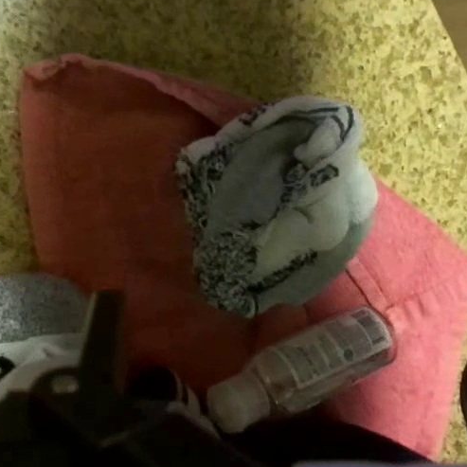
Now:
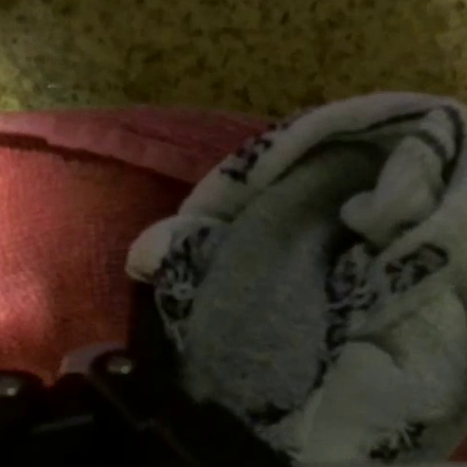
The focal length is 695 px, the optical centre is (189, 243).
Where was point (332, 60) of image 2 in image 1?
[295, 80]
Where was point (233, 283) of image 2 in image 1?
[245, 169]
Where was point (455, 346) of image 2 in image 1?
[339, 216]
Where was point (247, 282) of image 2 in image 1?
[252, 170]
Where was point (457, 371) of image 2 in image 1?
[338, 228]
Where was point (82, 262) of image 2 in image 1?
[153, 156]
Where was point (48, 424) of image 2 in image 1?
on the gripper
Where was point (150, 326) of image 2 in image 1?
on the gripper
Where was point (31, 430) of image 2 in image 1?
on the gripper
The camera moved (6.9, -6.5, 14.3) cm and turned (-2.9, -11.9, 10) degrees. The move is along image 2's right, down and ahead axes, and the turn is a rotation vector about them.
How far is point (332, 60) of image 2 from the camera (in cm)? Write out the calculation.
Same point in image 1: (295, 80)
Lens distortion: small
With the camera's turn undone = (295, 80) rotated by (2.9, 11.9, -10) degrees = (416, 3)
Parallax in x = 416 - 332 = 84 px
Pixels from centre = 416 - 189 = 227 px
Depth = (focal length · move right - pixels from centre · move ahead) / parallax = (695 · 6.9 - 227 · 14.3) / 84 = (4795.5 - 3246.1) / 84 = 1549.4 / 84 = 18.4 cm
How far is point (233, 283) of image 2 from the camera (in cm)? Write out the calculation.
Same point in image 1: (245, 169)
Lens distortion: small
With the camera's turn undone = (245, 169) rotated by (2.9, 11.9, -10) degrees = (377, 108)
Parallax in y = 108 - 283 = -175 px
Pixels from centre = 108 - 243 = -135 px
Depth = (focal length · move down - pixels from centre · move ahead) / parallax = (695 · (-6.5) - (-135) · 14.3) / (-175) = (-4517.5 - (-1930.5)) / (-175) = -2587 / (-175) = 14.8 cm
